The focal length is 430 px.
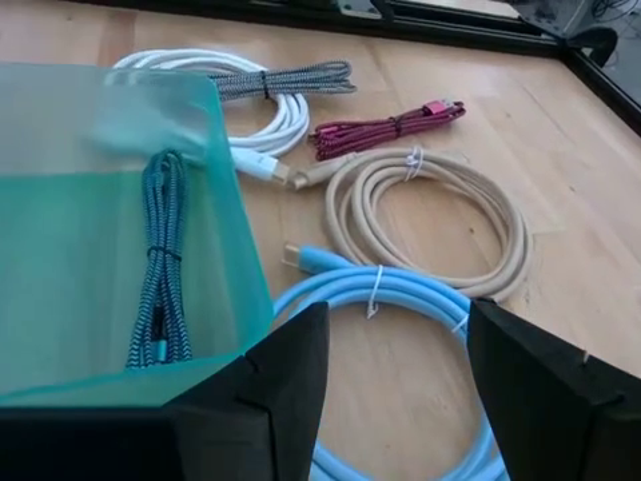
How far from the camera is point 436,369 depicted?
0.23 m

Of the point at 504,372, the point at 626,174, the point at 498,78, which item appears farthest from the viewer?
the point at 498,78

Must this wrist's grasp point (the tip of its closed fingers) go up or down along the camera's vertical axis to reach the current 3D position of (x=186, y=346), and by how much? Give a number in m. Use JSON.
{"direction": "down", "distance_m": 0.031}

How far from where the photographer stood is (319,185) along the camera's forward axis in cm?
31.6

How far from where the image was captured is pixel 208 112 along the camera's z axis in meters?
0.26

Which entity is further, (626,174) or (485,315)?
(626,174)

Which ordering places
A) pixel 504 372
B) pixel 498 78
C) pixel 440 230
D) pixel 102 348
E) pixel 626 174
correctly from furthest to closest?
pixel 498 78, pixel 626 174, pixel 440 230, pixel 102 348, pixel 504 372

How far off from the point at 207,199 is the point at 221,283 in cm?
6.3

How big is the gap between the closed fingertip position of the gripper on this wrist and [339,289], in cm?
12.1

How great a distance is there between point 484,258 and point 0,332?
0.917 feet

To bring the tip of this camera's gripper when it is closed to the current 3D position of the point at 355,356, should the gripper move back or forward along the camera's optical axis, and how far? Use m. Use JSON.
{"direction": "forward", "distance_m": 0.124}

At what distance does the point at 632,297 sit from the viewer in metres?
0.30

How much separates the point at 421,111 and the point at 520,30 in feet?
1.07

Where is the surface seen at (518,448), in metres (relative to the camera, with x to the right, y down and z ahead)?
(0.037, 0.038, 0.076)

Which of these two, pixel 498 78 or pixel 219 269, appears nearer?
pixel 219 269

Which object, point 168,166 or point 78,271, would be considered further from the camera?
point 168,166

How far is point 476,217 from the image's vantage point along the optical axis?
1.067ft

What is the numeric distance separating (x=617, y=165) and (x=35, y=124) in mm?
500

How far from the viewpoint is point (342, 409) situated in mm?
212

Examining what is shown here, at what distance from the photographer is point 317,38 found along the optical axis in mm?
471

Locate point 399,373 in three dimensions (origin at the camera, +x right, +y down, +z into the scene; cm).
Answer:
(4.3, 7.2, 23.0)

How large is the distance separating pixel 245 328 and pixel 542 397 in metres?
0.17

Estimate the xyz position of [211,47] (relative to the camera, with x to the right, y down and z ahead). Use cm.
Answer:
(-10.2, -18.2, 41.4)

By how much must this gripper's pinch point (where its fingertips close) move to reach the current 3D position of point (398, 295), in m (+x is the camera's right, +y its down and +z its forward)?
(0.024, 0.012, 0.127)

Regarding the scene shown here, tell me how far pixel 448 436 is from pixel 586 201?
27.0 centimetres

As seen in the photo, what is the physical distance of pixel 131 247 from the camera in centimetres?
25.0

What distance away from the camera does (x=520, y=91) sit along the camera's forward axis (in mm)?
486
